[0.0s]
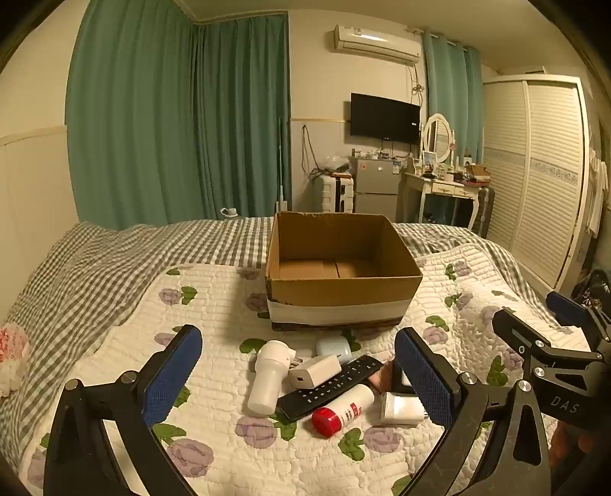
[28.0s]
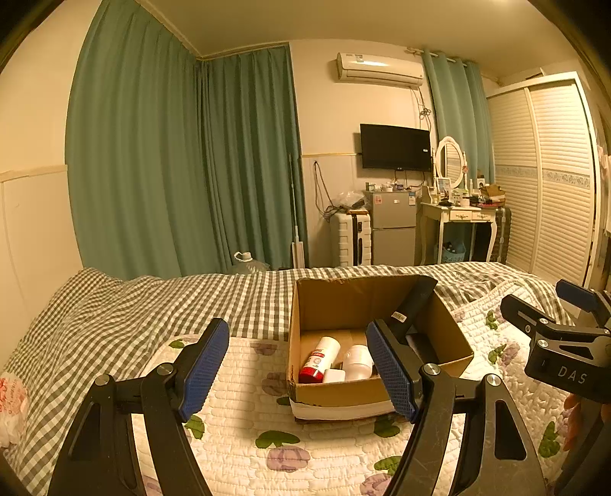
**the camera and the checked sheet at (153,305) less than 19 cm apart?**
No.

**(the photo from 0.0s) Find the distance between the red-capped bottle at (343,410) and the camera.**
Roughly 21.4 cm.

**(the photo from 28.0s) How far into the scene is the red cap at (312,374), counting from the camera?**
Roughly 28.5 cm.

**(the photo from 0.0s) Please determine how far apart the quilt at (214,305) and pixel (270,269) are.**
Roughly 13.7 cm.

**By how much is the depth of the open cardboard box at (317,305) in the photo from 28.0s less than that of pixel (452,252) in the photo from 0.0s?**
9.9 cm.

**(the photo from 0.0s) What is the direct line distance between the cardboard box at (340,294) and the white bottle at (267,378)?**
Roughly 13.8 cm.

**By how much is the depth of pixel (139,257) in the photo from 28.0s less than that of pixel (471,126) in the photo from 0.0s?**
62.3 cm.

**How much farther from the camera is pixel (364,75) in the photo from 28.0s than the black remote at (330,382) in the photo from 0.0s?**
134.7 cm.

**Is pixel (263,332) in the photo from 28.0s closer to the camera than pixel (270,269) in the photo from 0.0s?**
No.

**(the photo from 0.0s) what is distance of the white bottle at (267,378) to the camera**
Roughly 25.1 cm.

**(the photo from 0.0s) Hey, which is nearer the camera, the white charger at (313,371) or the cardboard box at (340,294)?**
The white charger.

